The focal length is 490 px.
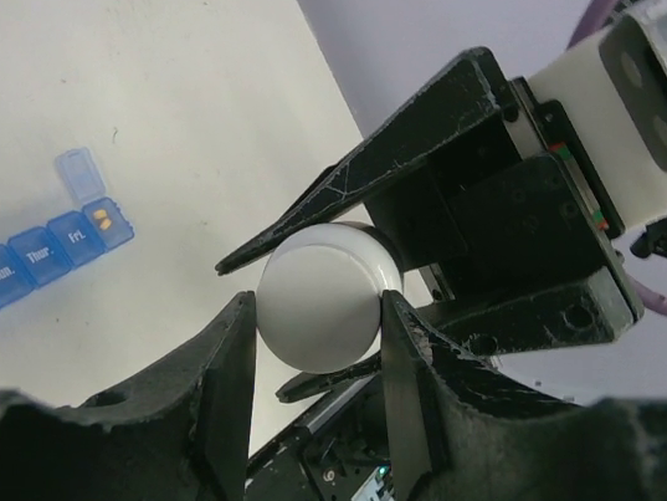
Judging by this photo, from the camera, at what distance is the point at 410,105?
0.514 feet

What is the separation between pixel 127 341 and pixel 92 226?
9.2cm

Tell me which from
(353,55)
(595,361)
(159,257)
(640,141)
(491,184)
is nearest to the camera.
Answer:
(640,141)

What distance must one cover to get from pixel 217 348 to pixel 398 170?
0.092m

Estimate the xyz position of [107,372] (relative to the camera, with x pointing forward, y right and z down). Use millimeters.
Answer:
(360, -169, 91)

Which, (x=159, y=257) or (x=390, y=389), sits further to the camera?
(x=159, y=257)

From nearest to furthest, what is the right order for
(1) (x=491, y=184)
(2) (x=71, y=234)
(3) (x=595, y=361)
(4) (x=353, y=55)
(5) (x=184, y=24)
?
(1) (x=491, y=184), (2) (x=71, y=234), (5) (x=184, y=24), (3) (x=595, y=361), (4) (x=353, y=55)

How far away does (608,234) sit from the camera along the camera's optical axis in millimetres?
156

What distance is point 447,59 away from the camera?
65.6cm

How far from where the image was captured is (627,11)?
10.9 cm

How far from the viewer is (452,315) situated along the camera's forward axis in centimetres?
17.1

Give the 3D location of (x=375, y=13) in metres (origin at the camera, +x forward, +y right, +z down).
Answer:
(0.696, 0.061, -0.346)

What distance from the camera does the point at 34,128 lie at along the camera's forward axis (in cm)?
37.6

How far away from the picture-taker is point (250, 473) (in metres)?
0.413

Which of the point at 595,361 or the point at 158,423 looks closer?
the point at 158,423

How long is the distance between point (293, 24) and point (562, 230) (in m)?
0.616

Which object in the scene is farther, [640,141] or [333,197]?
[333,197]

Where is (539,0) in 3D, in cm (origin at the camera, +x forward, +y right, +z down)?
(57.2, 24.7, -30.0)

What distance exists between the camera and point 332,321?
0.471 ft

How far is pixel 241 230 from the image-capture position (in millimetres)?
490

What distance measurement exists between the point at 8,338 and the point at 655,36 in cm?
37.7

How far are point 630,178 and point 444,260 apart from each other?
7.4 cm

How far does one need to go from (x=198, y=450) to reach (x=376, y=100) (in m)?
0.722
